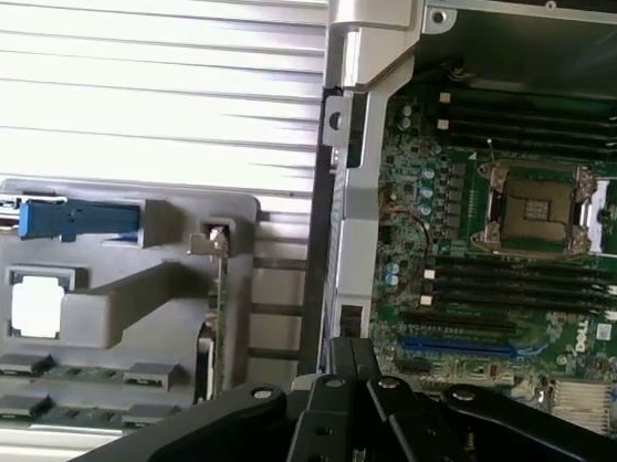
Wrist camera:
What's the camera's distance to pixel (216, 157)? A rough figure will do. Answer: 0.36 meters
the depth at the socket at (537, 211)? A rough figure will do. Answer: 0.35 meters
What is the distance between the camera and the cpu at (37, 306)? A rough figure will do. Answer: 0.35 meters
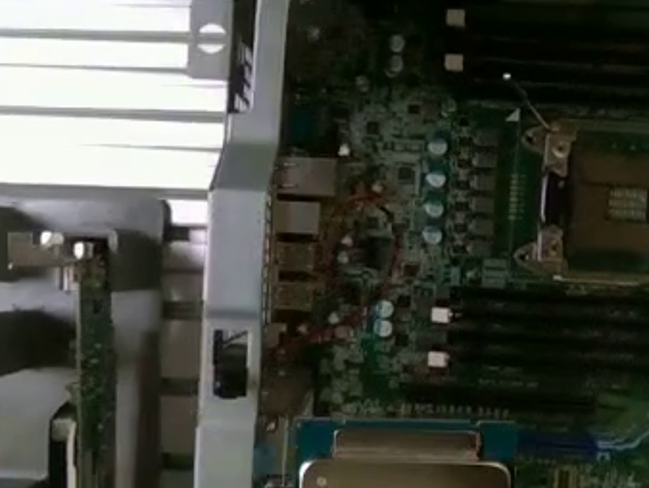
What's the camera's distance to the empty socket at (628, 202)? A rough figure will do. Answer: 0.36 meters
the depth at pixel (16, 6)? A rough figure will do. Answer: 0.40 meters
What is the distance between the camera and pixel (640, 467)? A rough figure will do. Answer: 0.36 meters
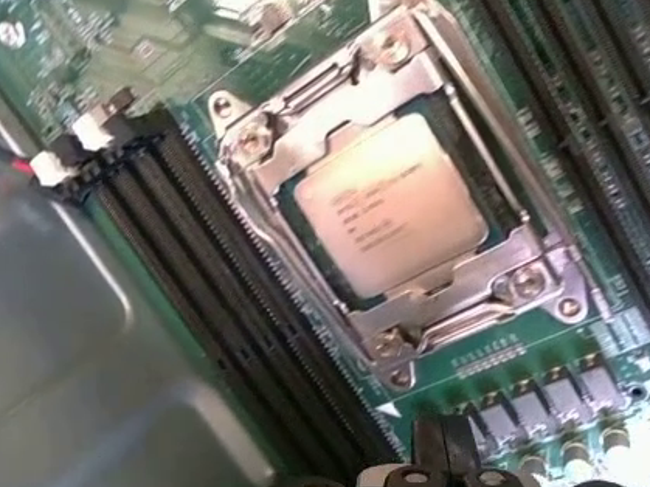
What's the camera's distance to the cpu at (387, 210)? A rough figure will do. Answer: 0.16 meters
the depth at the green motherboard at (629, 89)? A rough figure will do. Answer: 0.14 meters
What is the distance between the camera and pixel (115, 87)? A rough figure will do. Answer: 0.19 meters
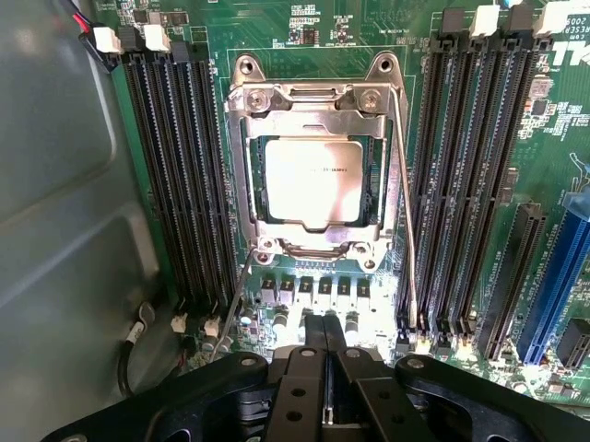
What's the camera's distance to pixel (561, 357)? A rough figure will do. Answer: 0.19 meters
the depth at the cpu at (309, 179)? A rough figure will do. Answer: 0.16 meters
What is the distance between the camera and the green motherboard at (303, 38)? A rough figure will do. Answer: 0.14 meters
